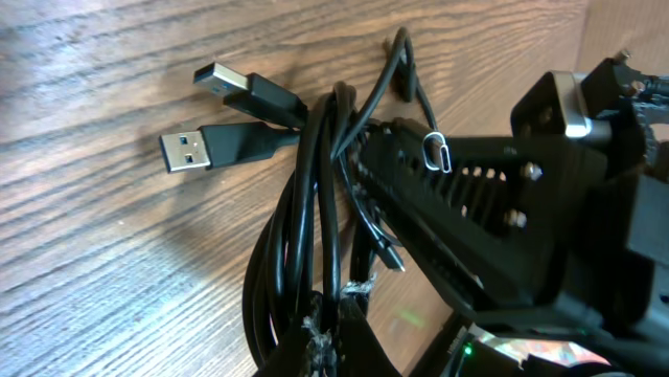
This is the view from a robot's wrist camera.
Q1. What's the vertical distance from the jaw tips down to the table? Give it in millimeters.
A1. 75 mm

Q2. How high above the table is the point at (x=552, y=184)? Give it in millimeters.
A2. 108 mm

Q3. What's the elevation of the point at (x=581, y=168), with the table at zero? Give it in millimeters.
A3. 114 mm

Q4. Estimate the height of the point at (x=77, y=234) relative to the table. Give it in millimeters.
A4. 0 mm

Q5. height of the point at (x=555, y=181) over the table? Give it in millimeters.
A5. 108 mm

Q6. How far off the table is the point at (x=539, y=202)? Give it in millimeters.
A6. 106 mm

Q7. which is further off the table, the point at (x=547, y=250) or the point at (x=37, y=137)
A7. the point at (x=547, y=250)

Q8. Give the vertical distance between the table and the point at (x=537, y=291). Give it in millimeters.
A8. 115 mm

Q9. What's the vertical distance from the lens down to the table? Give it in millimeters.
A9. 127 mm

